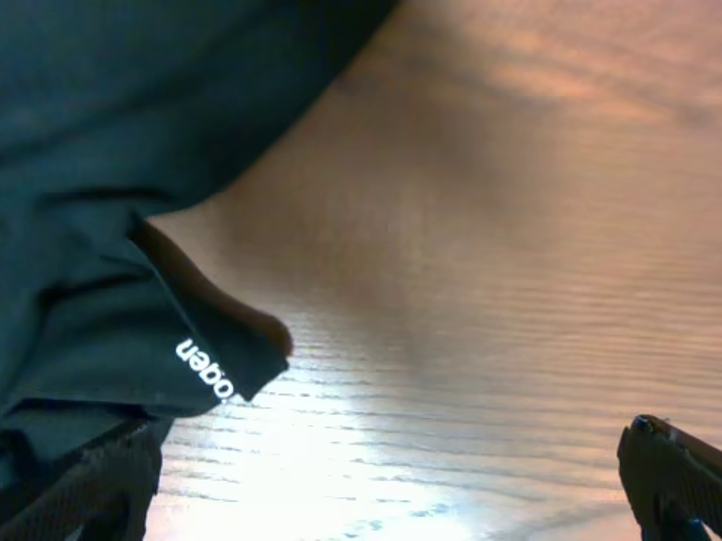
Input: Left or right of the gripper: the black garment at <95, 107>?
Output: left
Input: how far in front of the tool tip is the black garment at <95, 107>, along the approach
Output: 125 millimeters
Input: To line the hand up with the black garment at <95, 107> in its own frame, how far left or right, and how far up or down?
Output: left 114 millimeters; up 47 millimeters
